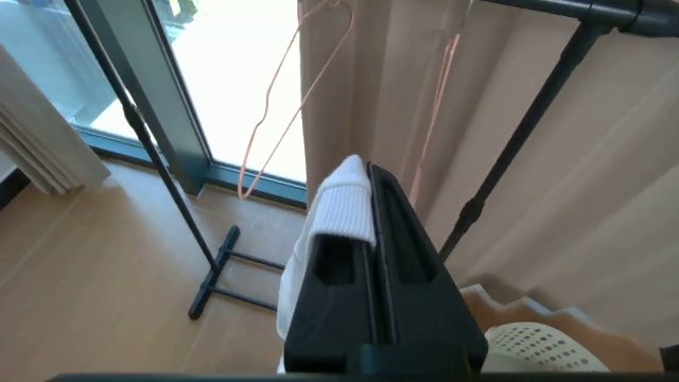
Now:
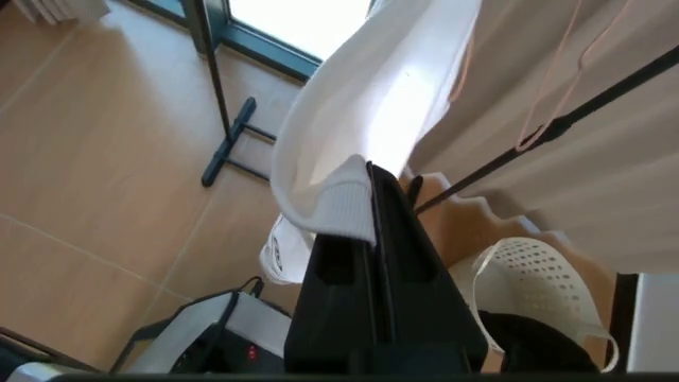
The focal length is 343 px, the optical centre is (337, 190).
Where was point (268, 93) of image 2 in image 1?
[251, 219]
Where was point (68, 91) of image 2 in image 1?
[70, 247]
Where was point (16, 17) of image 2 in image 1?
[32, 194]
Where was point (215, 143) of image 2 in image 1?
[202, 275]
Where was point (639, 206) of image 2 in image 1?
[628, 267]
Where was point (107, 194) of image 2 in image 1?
[97, 342]
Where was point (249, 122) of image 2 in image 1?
[234, 249]
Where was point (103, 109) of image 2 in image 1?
[100, 258]
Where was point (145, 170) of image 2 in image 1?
[135, 311]
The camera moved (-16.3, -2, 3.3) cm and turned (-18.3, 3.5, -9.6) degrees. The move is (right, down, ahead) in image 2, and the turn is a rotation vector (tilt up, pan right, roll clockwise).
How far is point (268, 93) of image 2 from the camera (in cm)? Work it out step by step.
Same point in image 1: (251, 219)
Lens distortion: small
Without the rotation = (251, 219) rotated by (18.3, -3.5, 9.6) degrees = (231, 90)
Disparity in x = 231 − 268 = -37 px
Pixels from centre = 231 − 337 = -106 px
Depth = (focal length × move right − pixels from centre × move ahead) / disparity = (343 × (-16.3) − (-106) × 3.3) / (-37) = (-5590.9 − (-349.8)) / (-37) = -5241.1 / (-37) = 141.7 cm
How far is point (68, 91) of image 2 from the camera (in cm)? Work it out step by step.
Same point in image 1: (70, 247)
Lens distortion: small
Without the rotation = (70, 247) rotated by (18.3, -3.5, 9.6) degrees = (32, 86)
Disparity in x = 32 − 68 = -36 px
Pixels from centre = 32 − 337 = -305 px
Depth = (focal length × move right − pixels from centre × move ahead) / disparity = (343 × (-16.3) − (-305) × 3.3) / (-36) = (-5590.9 − (-1006.5)) / (-36) = -4584.4 / (-36) = 127.3 cm
